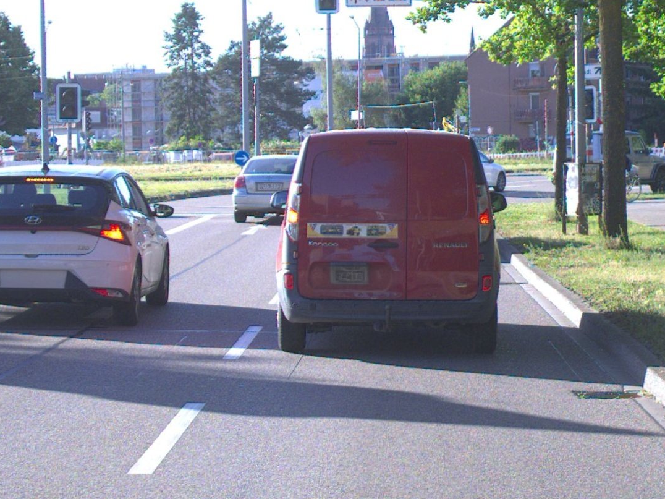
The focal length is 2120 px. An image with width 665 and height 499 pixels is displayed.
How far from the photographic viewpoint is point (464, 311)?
1587cm

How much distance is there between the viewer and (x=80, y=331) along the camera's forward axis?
18.7 meters

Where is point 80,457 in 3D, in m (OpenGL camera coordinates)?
(-1.32, -1.08, -11.16)

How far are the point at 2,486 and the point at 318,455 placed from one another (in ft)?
6.00

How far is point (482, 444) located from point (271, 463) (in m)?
1.37

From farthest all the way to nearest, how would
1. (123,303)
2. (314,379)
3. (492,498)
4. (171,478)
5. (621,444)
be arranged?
(123,303) → (314,379) → (621,444) → (171,478) → (492,498)

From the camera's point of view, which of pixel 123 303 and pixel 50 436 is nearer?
pixel 50 436

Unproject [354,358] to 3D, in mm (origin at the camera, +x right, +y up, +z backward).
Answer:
(174, -849, -16696)

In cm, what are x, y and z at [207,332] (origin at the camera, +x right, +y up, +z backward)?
(-111, -73, -1886)

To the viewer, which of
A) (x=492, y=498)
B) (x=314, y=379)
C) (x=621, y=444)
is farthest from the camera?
(x=314, y=379)

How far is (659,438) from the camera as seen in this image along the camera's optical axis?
12.0m

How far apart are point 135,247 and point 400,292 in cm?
364

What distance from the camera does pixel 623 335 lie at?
57.0 feet

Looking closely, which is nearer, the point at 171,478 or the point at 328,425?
the point at 171,478

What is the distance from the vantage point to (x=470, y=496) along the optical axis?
9887mm

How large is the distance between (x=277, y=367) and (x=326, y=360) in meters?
0.71

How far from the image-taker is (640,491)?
402 inches

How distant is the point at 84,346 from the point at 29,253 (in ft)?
3.82

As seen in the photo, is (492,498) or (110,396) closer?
(492,498)

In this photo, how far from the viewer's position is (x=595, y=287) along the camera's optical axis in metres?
23.0

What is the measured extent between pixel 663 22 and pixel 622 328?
50.0ft

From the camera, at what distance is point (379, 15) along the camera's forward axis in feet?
184

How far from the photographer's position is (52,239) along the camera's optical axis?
59.6ft
